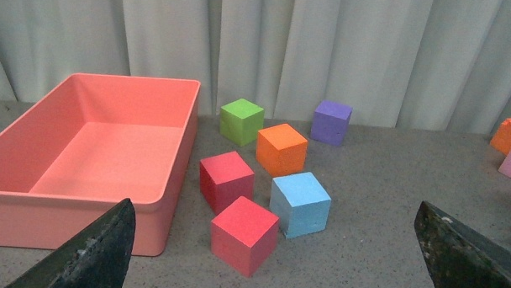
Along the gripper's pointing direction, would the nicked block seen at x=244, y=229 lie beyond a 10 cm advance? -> Yes
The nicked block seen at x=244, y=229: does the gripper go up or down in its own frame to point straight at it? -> Down
